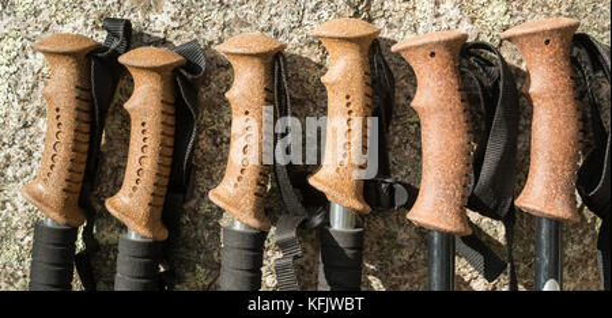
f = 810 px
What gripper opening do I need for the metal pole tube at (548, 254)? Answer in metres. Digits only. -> 0.018
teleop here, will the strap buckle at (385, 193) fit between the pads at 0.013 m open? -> No.
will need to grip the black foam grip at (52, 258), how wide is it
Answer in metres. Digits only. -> 0.030
